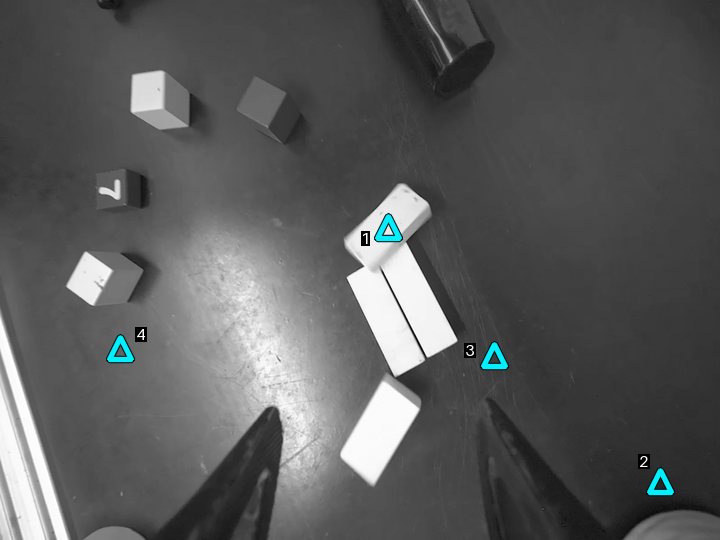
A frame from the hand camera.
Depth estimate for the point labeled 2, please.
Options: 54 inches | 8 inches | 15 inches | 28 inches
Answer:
8 inches
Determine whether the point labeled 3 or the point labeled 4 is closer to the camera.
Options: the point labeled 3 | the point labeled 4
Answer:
the point labeled 3
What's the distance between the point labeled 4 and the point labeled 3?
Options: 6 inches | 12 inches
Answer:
12 inches
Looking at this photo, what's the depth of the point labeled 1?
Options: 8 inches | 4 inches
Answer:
8 inches
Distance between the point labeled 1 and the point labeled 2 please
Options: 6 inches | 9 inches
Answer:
9 inches
